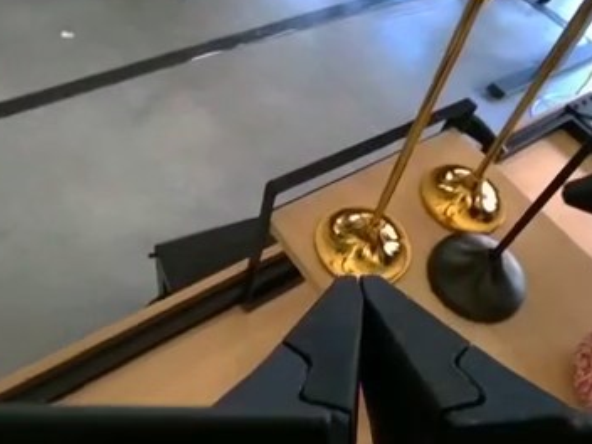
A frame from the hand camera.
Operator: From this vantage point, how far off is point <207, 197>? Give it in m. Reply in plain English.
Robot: The distance from the camera to point <207, 197> is 1.60 m.
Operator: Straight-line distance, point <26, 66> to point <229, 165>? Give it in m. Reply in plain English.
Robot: Between point <26, 66> and point <229, 165>, the distance is 0.78 m.
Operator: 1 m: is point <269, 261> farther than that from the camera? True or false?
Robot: false
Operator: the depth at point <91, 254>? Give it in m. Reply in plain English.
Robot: In camera coordinates, point <91, 254> has a depth of 1.43 m.
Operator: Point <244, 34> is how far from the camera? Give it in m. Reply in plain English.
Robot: The z-distance from the camera to point <244, 34> is 2.09 m.
